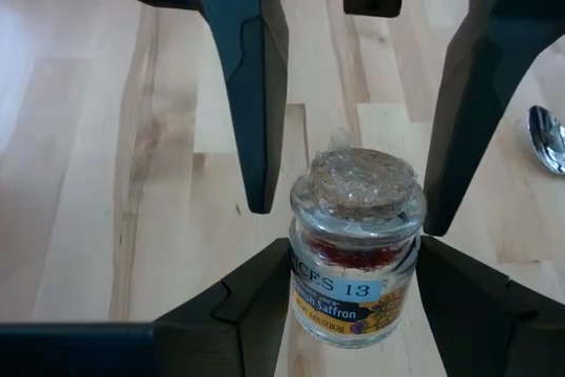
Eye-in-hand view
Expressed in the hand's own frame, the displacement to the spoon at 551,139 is 6.9 inches right, 0.1 inches up and 7.0 inches forward.
